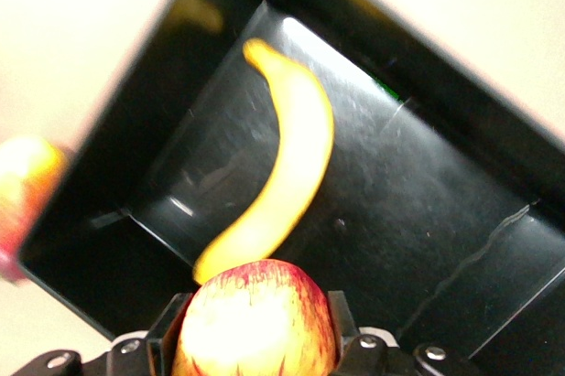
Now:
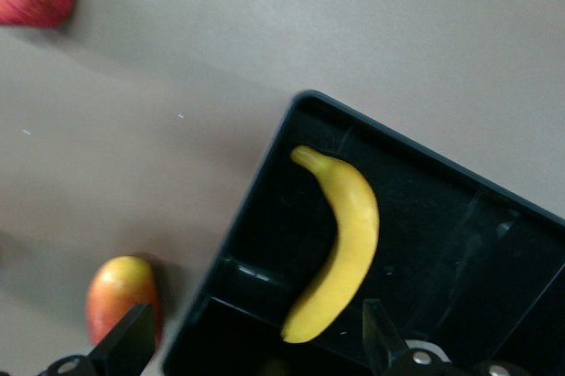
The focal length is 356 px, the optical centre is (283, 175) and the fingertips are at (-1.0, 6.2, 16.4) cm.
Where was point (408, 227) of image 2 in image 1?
[374, 174]
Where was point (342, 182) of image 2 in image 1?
[294, 86]
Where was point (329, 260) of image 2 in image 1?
[264, 187]
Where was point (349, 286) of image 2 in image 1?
[280, 220]
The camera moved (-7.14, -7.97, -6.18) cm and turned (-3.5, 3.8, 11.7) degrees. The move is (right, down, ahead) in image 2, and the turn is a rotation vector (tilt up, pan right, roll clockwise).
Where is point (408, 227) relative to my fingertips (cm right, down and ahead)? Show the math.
Same point in image 1: (374, 174)
Lens distortion: small
Corrected for the turn = (374, 174) rotated by (3.5, -3.8, -11.7) degrees = (345, 137)
Disparity in y = 137 - 227 = -90 px
Pixels from centre = 137 - 175 = -38 px
Depth = (focal length * move down - pixels from centre * move ahead) / disparity = (356 * (-7.97) - (-38) * (-6.18)) / (-90) = (-2837.32 - 234.84) / (-90) = -3072.16 / (-90) = 34.1 cm
Right of the camera = (x - centre x) * depth / focal length = (408 - 283) * 34.1 / 356 = 12.0 cm
Down from the camera = (y - centre y) * depth / focal length = (227 - 175) * 34.1 / 356 = 5.0 cm
From the fingertips = (right, down, depth) - fingertips = (12.0, 5.0, 34.1) - (-1.0, 6.2, 16.4) = (13.0, -1.2, 17.7) cm
Between the fingers? no
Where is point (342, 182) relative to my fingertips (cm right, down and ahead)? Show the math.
Same point in image 1: (294, 86)
Lens distortion: small
Corrected for the turn = (294, 86) rotated by (3.5, -3.8, -11.7) degrees = (250, 64)
Disparity in y = 64 - 182 = -118 px
Pixels from centre = 64 - 175 = -111 px
Depth = (focal length * move down - pixels from centre * move ahead) / disparity = (356 * (-7.97) - (-111) * (-6.18)) / (-118) = (-2837.32 - 685.98) / (-118) = -3523.3 / (-118) = 29.9 cm
Right of the camera = (x - centre x) * depth / focal length = (342 - 283) * 29.9 / 356 = 5.0 cm
Down from the camera = (y - centre y) * depth / focal length = (182 - 175) * 29.9 / 356 = 0.6 cm
From the fingertips = (right, down, depth) - fingertips = (5.0, 0.6, 29.9) - (-1.0, 6.2, 16.4) = (6.0, -5.6, 13.5) cm
Between the fingers? no
